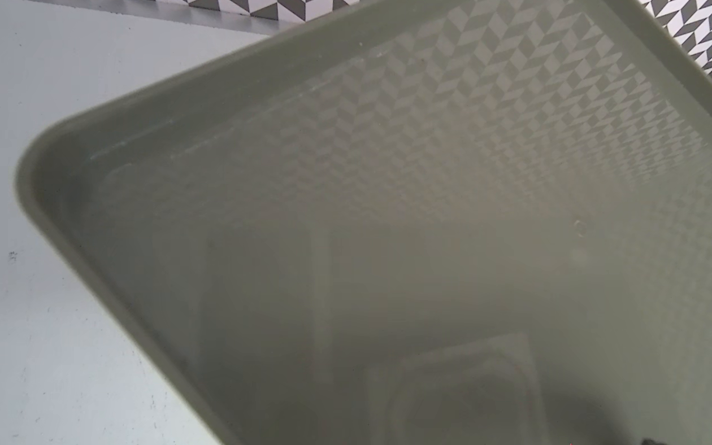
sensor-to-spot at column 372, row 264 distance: 10 cm
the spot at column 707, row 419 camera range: 9 cm
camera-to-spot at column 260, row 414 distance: 8 cm
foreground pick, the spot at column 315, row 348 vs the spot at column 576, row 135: the spot at column 315, row 348
